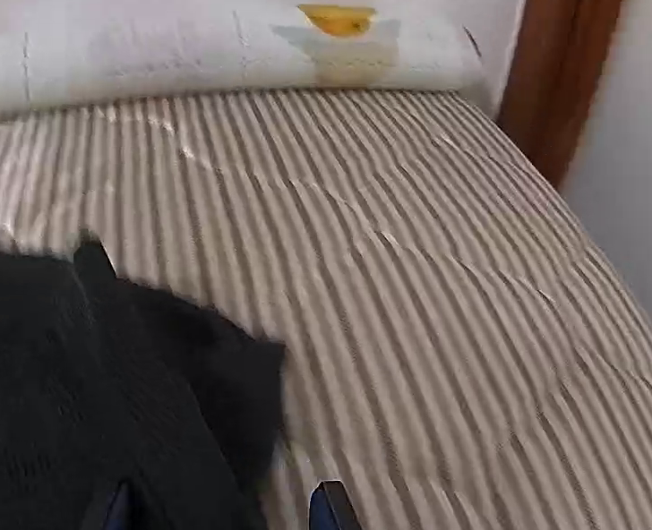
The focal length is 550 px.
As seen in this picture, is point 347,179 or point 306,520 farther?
point 347,179

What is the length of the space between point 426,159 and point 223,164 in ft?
0.357

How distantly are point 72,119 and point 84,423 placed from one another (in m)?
0.204

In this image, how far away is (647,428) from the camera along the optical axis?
0.194 meters

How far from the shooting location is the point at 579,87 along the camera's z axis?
379mm

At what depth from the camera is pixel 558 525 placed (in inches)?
6.27

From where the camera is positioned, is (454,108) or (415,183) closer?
(415,183)

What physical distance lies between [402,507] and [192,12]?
28.6 centimetres

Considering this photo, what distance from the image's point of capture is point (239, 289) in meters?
0.205

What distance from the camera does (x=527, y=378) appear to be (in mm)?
200

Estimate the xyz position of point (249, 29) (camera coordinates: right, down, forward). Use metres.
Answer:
(-0.039, -0.140, 0.308)

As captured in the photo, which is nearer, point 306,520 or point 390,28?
point 306,520

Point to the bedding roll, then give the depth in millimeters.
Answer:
(192,52), 295 millimeters

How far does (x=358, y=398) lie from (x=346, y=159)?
0.141 meters

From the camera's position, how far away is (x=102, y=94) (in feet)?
0.939

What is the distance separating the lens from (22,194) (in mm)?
231

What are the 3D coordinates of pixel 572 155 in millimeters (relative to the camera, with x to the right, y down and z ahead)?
(199, -92, 414)

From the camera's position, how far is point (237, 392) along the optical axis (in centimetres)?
16.4
